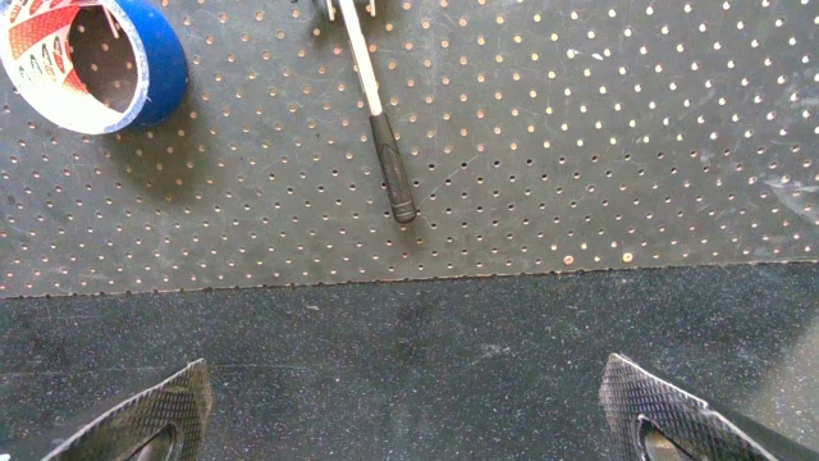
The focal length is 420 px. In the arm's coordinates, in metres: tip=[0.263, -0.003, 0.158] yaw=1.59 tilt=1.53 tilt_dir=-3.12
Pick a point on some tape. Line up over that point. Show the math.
Tape: pixel (44, 33)
Spot straight below the gripper: below the image
Gap right in the image: about -0.239 m
Gap up in the image: about 0.227 m
Image right, in the arm's axes = (cos(yaw), sin(yaw)) = (cos(1.59), sin(1.59)) = (-0.019, 1.000)
Image up, in the arm's axes = (-sin(yaw), cos(yaw)) = (-1.000, -0.019)
Move = gap right * image right + gap up * image up = -0.239 * (-0.019, 1.000) + 0.227 * (-1.000, -0.019) = (-0.222, -0.243) m
Goal = tip + move = (0.263, -0.003) + (-0.222, -0.243) = (0.041, -0.246) m
Distance to move = sqrt((-0.222)^2 + (-0.243)^2) = 0.329 m
Already lined up (within 0.02 m)? 0.329 >= 0.02, so no
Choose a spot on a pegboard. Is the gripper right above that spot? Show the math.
Pegboard: pixel (607, 121)
Spot straight below the gripper: below the image
Gap right in the image: about 0.143 m
Gap up in the image: about 0.243 m
Image right, in the arm's axes = (cos(yaw), sin(yaw)) = (cos(1.59), sin(1.59)) = (-0.019, 1.000)
Image up, in the arm's axes = (-sin(yaw), cos(yaw)) = (-1.000, -0.019)
Move = gap right * image right + gap up * image up = 0.143 * (-0.019, 1.000) + 0.243 * (-1.000, -0.019) = (-0.246, 0.138) m
Goal = tip + move = (0.263, -0.003) + (-0.246, 0.138) = (0.017, 0.135) m
Distance to move = sqrt((-0.246)^2 + 0.138^2) = 0.282 m
Lined up (within 0.02 m)? 0.282 >= 0.02, so no
